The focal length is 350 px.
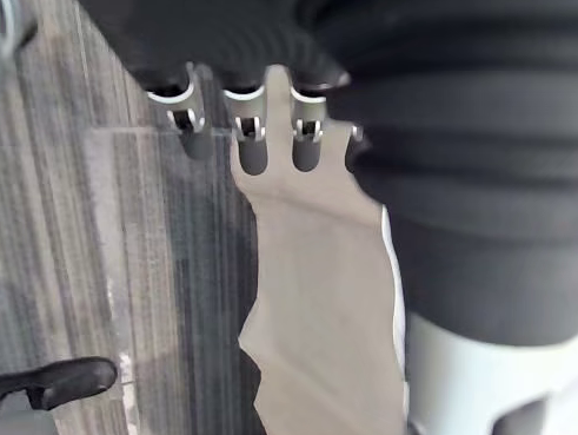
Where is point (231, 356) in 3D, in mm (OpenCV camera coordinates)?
(-109, 264, 674)

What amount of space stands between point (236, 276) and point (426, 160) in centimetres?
62.3

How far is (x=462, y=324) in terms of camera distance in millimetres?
64

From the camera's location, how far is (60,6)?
0.492m

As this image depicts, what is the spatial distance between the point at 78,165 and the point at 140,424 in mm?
450

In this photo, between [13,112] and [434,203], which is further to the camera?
[13,112]

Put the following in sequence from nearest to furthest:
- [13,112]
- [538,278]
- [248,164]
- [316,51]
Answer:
[538,278] < [316,51] < [248,164] < [13,112]

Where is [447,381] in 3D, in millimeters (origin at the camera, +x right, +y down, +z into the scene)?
(32, 33, 72)

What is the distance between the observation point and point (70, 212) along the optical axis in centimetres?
52.9

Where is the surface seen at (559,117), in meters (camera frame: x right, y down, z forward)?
(0.036, -0.013, 0.047)

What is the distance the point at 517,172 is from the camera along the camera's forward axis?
51 mm

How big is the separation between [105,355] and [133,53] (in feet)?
2.020

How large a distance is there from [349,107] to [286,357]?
0.401 m

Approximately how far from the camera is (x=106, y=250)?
1.829 ft

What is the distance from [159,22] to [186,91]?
46 mm

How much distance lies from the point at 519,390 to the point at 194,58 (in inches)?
4.09

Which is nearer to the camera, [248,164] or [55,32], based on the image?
[248,164]

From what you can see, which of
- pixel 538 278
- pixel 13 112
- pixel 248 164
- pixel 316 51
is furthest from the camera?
pixel 13 112

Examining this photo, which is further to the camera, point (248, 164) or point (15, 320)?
point (15, 320)

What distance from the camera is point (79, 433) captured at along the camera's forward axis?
1.885ft

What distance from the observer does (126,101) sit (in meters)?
0.544

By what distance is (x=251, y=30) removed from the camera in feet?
0.248

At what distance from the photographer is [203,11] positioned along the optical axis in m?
0.071
